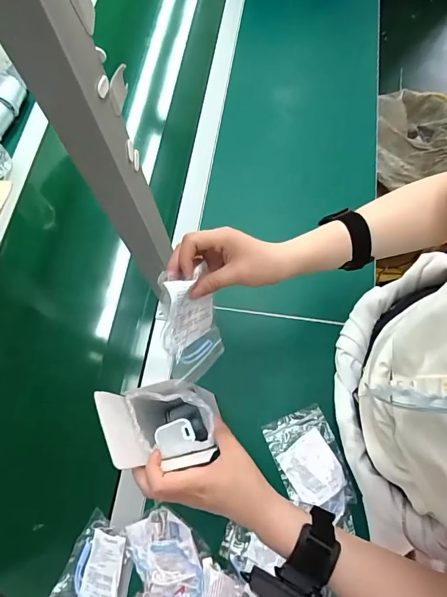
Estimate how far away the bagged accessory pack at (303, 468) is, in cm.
51.1
